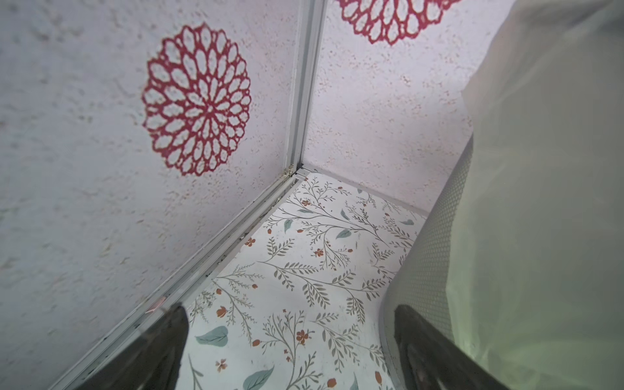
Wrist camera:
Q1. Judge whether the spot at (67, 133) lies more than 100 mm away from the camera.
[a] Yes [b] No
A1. [a] Yes

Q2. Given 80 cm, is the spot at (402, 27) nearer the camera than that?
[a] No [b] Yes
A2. [b] Yes

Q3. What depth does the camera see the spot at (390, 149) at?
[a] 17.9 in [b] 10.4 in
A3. [a] 17.9 in

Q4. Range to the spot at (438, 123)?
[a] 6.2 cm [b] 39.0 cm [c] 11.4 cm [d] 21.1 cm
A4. [b] 39.0 cm

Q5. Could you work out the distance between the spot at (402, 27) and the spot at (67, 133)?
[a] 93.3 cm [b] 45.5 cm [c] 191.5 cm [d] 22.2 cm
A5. [b] 45.5 cm

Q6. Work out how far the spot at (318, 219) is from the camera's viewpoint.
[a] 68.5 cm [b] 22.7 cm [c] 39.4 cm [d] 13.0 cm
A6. [c] 39.4 cm

